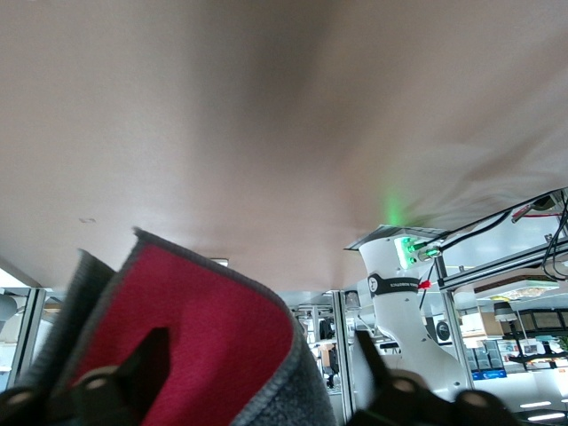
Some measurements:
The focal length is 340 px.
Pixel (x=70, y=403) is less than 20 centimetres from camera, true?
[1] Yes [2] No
[1] Yes
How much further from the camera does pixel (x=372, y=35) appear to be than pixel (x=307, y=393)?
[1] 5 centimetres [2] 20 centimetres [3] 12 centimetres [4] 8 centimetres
[2] 20 centimetres
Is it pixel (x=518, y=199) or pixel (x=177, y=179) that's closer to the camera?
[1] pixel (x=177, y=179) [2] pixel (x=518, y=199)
[1] pixel (x=177, y=179)
